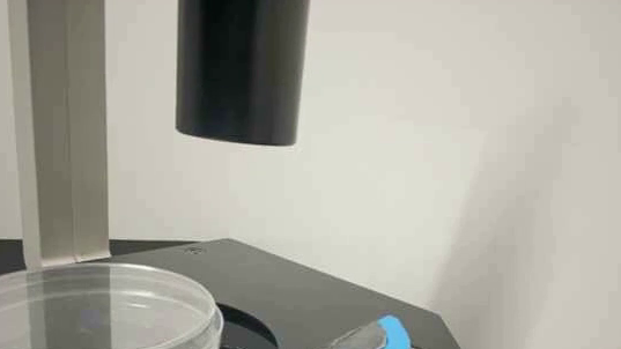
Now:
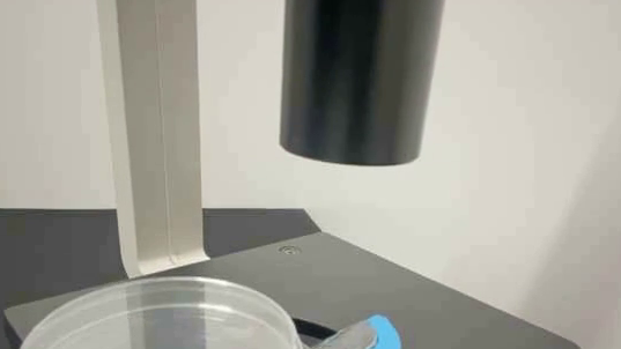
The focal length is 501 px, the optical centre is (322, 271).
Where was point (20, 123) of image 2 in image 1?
out of view
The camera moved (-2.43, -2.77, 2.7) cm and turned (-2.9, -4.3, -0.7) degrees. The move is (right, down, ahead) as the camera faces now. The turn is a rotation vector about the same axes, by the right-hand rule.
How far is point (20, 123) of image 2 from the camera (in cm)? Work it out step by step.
In image 1: out of view, so can't triangulate
Estimated depth ≈ 68.7 cm
